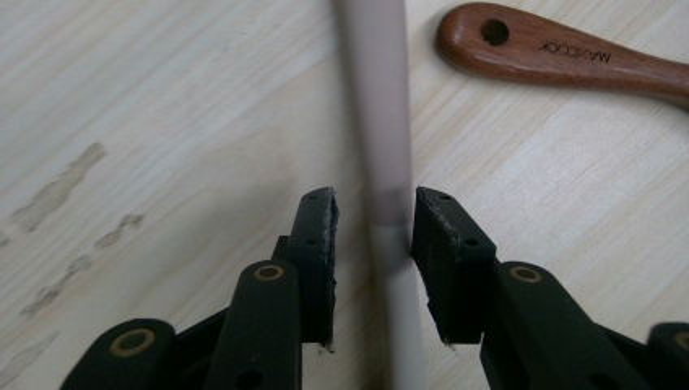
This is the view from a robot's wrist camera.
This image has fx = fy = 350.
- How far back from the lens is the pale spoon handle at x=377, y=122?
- 4.1 inches
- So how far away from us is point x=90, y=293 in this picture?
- 4.8 inches
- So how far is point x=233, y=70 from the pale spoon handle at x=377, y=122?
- 2.2 inches
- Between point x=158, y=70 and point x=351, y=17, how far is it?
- 2.7 inches
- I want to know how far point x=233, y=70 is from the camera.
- 4.9 inches
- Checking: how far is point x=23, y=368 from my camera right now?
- 4.7 inches
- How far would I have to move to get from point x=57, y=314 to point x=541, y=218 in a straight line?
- 7.0 inches
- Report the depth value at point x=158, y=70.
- 4.8 inches
